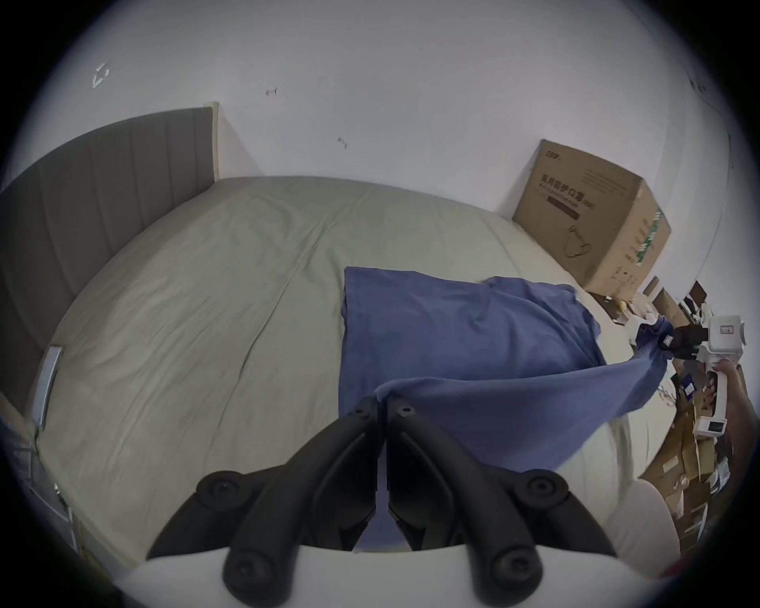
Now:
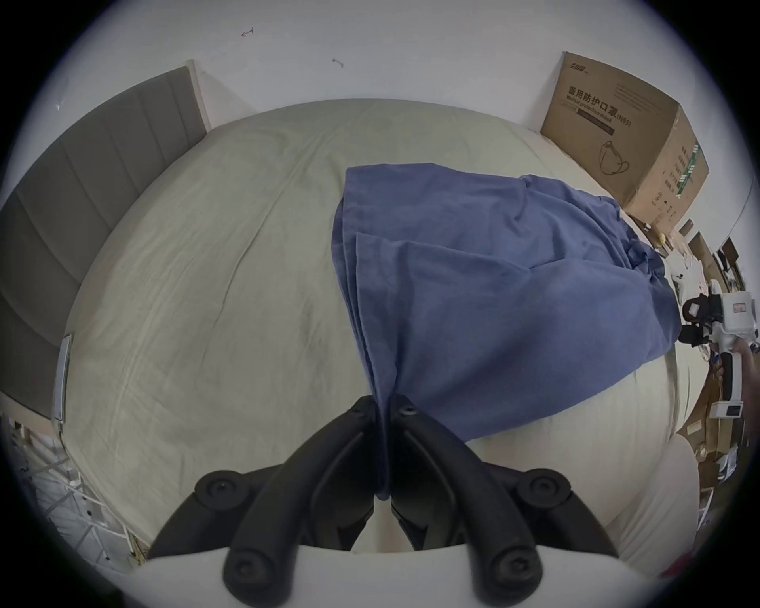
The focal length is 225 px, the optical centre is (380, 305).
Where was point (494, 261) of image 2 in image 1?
[456, 363]
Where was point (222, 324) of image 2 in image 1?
[238, 394]
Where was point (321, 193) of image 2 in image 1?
[323, 289]
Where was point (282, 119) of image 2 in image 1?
[287, 191]
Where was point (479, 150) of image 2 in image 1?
[455, 251]
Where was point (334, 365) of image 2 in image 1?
hidden
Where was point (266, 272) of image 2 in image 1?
[278, 356]
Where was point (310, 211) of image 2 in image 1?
[314, 306]
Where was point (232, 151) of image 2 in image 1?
[240, 215]
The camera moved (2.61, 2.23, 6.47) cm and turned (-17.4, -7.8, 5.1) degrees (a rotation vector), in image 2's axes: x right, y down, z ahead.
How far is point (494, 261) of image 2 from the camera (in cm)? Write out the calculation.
In image 1: (456, 363)
Lens distortion: too large to triangulate
Depth: about 18.5 cm
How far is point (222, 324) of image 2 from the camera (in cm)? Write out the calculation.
In image 1: (238, 394)
Lens distortion: too large to triangulate
Depth: about 16.4 cm
